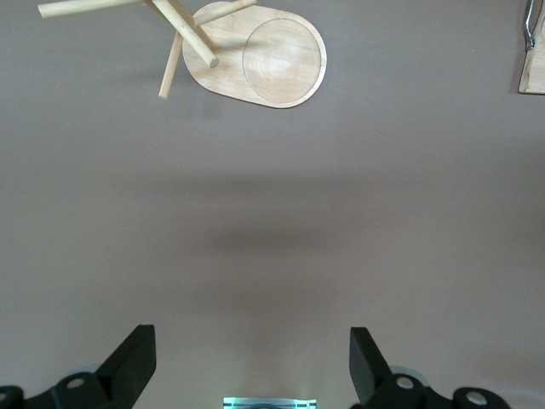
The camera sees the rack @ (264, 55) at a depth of 48.8cm.
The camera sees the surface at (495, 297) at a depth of 62.4cm.
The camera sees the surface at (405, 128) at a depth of 53.0cm.
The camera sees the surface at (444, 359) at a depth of 66.4cm.
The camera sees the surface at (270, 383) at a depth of 67.9cm.
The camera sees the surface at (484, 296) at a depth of 62.3cm.
